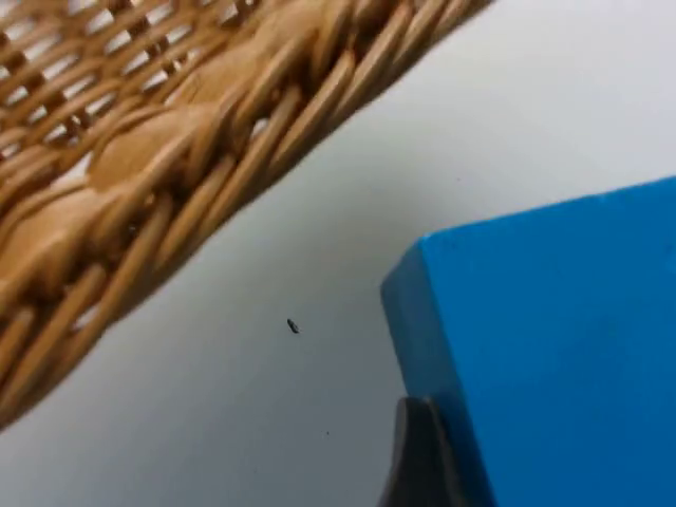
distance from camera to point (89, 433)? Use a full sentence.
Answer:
From the viewpoint of this photo, point (89, 433) is 24.8 cm away.
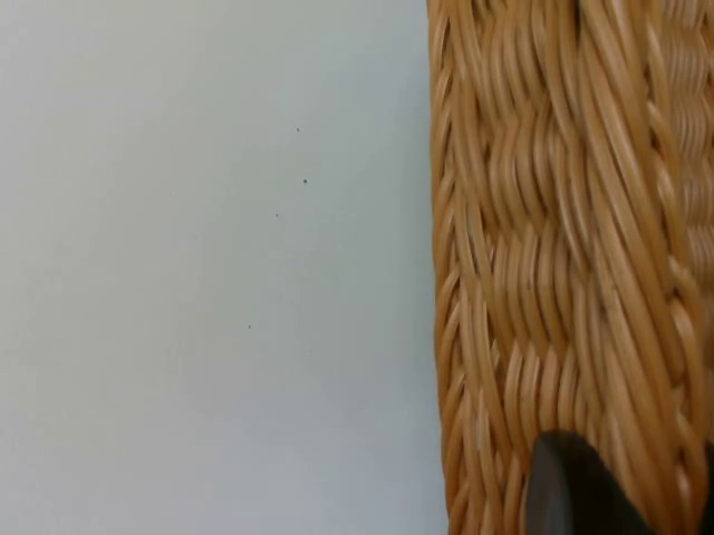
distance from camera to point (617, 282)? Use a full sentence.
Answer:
From the viewpoint of this photo, point (617, 282) is 11.2 cm away.
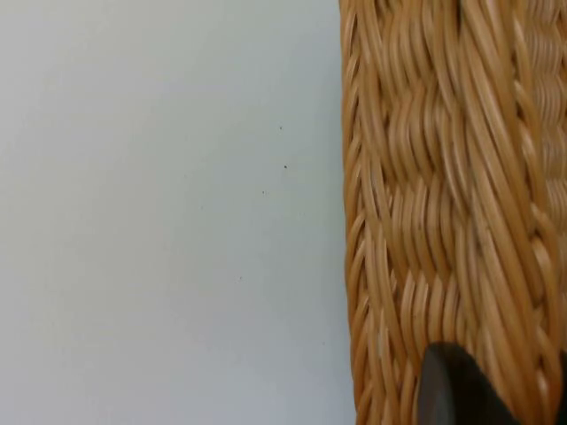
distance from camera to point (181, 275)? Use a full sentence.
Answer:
From the viewpoint of this photo, point (181, 275) is 29.2 cm away.
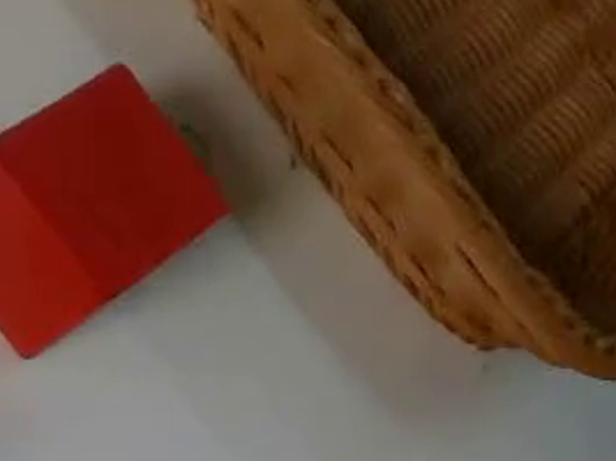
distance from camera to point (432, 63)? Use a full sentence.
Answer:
From the viewpoint of this photo, point (432, 63) is 49.1 cm away.
